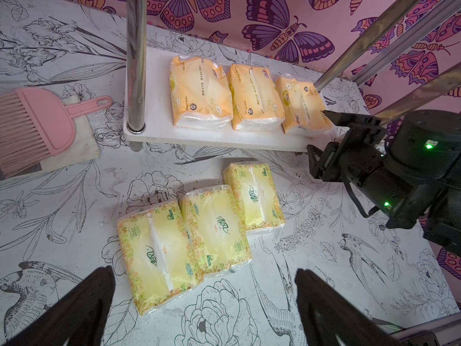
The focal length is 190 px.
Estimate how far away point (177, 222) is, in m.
0.301
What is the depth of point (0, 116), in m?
0.299
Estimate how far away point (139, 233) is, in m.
0.279
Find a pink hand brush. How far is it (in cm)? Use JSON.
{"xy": [25, 124], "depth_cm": 30.9}
